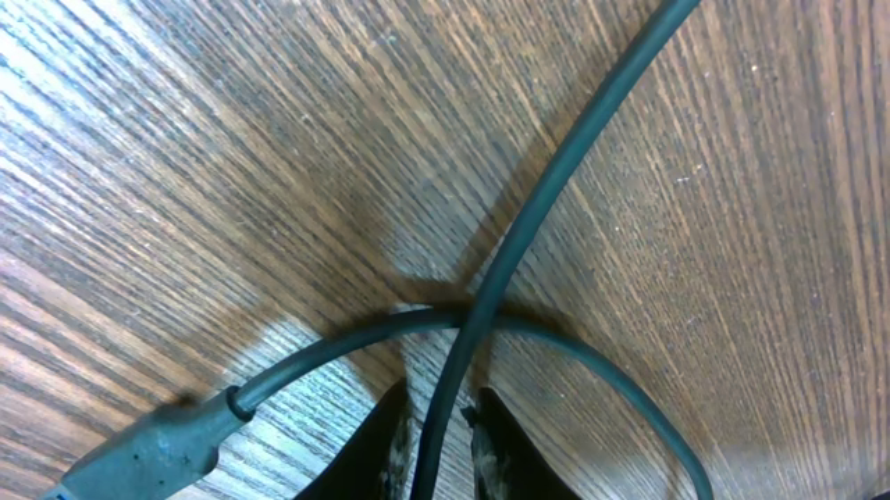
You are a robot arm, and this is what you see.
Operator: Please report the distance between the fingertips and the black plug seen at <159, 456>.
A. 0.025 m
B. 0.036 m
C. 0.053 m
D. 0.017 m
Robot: C
